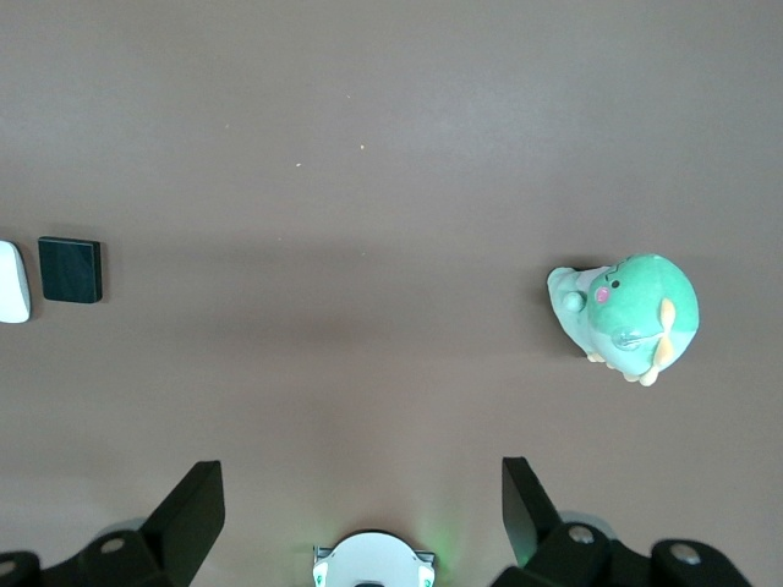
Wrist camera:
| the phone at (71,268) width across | 8.0 cm |
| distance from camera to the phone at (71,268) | 61.7 cm |
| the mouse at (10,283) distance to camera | 62.4 cm |
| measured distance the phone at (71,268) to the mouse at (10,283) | 8.9 cm |
